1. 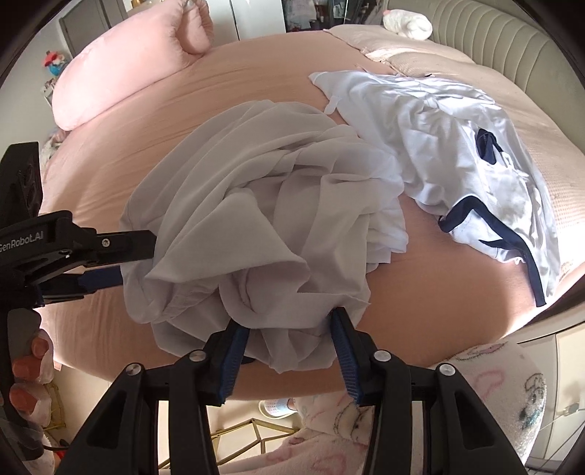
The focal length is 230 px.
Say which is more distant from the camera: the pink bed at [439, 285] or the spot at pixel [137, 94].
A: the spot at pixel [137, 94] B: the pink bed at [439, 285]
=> A
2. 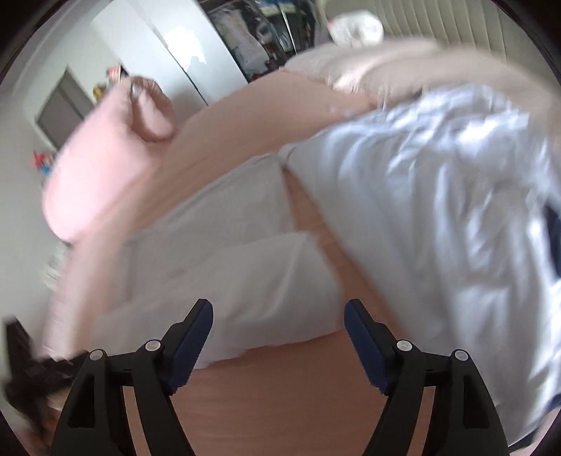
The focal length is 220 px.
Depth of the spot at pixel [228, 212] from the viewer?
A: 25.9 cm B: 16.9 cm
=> A
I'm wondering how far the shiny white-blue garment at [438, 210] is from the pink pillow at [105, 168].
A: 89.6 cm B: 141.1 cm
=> A
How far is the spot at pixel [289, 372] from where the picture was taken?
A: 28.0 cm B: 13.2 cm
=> B
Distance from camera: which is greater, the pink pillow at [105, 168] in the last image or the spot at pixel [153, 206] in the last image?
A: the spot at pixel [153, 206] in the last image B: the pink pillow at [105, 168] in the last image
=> B
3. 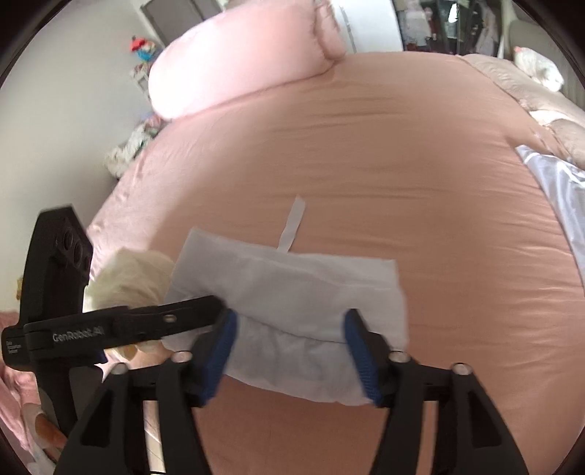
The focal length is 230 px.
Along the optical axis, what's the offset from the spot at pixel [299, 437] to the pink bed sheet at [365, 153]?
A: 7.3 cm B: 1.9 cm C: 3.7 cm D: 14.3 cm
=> D
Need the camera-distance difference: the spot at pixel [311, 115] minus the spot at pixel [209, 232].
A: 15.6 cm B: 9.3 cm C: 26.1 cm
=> B
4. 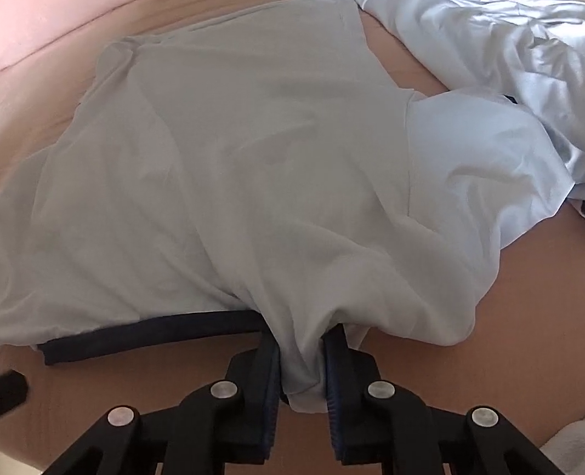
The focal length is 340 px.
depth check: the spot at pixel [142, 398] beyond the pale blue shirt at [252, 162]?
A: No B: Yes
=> A
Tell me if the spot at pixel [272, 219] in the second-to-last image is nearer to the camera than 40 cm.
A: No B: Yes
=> B
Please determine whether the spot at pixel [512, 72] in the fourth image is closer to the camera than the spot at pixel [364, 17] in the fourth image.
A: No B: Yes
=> B
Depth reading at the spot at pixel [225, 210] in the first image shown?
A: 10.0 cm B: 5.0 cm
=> A
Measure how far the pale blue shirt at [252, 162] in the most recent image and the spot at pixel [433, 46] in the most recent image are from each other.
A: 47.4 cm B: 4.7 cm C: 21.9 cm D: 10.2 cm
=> C
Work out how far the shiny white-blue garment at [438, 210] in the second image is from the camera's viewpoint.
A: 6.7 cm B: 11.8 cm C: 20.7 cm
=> B
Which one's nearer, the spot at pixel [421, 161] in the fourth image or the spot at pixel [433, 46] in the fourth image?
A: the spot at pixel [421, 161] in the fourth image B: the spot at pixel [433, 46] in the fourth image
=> A
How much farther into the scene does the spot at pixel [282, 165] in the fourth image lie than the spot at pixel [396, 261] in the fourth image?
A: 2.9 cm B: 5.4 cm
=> B
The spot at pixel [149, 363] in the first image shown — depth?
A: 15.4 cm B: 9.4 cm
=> A
